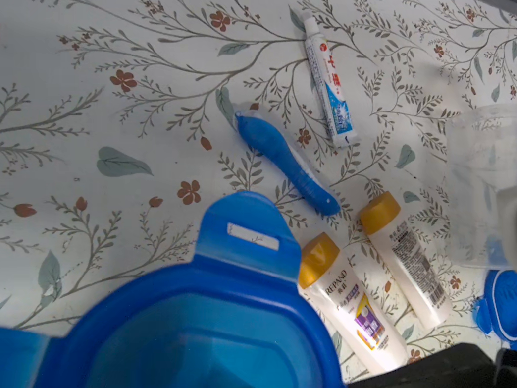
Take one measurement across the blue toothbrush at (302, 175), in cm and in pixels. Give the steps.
Actual size ~ 10.7 cm
Edge pixels: (237, 112), (339, 211)
Size in the image = sqrt((339 - 237)**2 + (211 - 112)**2) = 142 px
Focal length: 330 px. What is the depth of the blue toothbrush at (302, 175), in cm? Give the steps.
Depth = focal length * actual size / size in the image = 330 * 10.7 / 142 = 24.9 cm
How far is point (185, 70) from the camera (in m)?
0.242
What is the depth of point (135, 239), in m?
0.213
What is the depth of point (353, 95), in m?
0.314
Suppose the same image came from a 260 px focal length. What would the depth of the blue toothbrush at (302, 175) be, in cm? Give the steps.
Depth = focal length * actual size / size in the image = 260 * 10.7 / 142 = 19.6 cm
